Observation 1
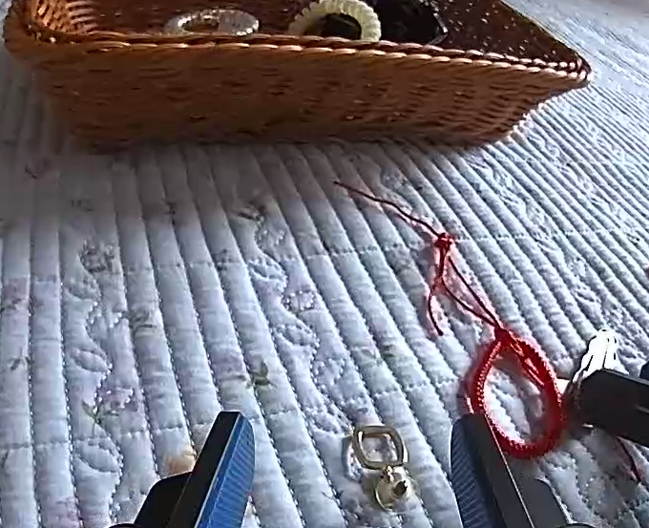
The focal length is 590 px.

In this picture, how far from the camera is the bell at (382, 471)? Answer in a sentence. The bell at (382, 471) is at a depth of 0.155m.
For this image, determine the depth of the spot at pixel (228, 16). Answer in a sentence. The estimated depth of the spot at pixel (228, 16) from the camera is 0.300m.
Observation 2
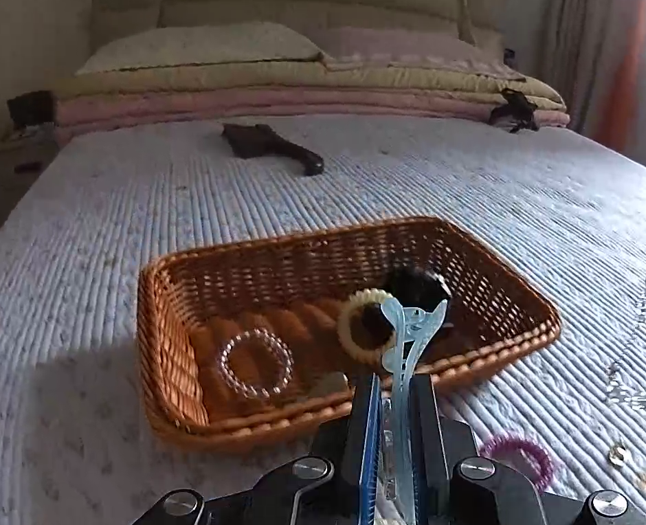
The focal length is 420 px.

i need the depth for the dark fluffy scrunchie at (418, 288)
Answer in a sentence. The range from the camera to the dark fluffy scrunchie at (418, 288) is 0.328m.
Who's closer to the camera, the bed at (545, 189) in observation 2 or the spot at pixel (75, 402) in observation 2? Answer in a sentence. The bed at (545, 189) in observation 2 and the spot at pixel (75, 402) in observation 2 differ in depth, and the closer of them is the spot at pixel (75, 402) in observation 2.
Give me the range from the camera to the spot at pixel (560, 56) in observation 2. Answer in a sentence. Relative to the camera, the spot at pixel (560, 56) in observation 2 sits at a depth of 1.859m.
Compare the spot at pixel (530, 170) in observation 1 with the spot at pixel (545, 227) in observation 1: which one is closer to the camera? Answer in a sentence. The spot at pixel (530, 170) in observation 1 and the spot at pixel (545, 227) in observation 1 differ in depth, and the closer of them is the spot at pixel (545, 227) in observation 1.
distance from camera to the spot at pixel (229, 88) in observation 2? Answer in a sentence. The distance from the camera to the spot at pixel (229, 88) in observation 2 is 1.042m.
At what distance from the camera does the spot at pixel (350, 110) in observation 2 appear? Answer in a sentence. The camera sees the spot at pixel (350, 110) in observation 2 at a depth of 1.148m.
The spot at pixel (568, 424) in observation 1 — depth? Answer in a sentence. From where the picture was taken, the spot at pixel (568, 424) in observation 1 is about 0.181m away.
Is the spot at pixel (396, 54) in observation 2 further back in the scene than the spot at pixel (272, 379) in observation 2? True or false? true
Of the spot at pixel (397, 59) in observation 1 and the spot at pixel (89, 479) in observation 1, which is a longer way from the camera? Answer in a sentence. Depth comparison of the spot at pixel (397, 59) in observation 1 and the spot at pixel (89, 479) in observation 1: the farther is the spot at pixel (397, 59) in observation 1.
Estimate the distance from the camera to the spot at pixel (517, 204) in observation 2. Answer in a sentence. Measured from the camera, the spot at pixel (517, 204) in observation 2 is 0.632m away.
